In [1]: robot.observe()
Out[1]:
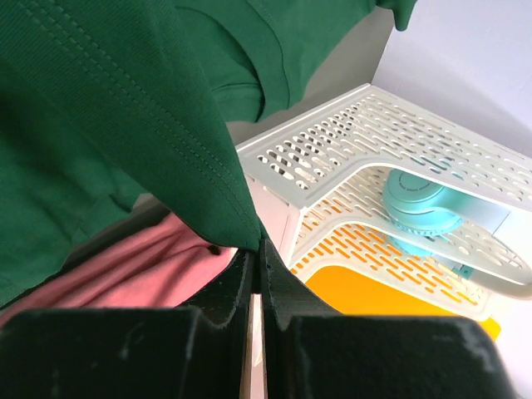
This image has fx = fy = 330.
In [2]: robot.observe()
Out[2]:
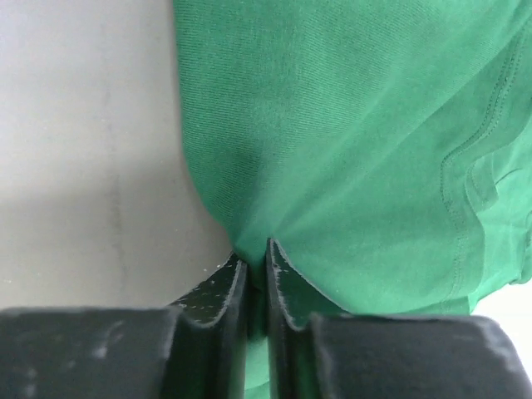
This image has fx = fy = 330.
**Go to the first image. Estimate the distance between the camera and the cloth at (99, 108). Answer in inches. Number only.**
4.5

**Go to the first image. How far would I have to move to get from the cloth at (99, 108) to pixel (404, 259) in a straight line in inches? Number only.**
16.6

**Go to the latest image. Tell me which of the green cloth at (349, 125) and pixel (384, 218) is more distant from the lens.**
pixel (384, 218)

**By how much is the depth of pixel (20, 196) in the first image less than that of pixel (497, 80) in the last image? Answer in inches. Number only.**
1.8

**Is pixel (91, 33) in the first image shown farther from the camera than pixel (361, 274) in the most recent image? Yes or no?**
No

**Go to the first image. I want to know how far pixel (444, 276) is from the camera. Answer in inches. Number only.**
16.7

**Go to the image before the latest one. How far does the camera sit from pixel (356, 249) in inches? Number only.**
17.4

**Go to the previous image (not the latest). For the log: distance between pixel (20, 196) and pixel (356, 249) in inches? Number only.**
15.1

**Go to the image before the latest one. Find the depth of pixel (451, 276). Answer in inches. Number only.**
16.8

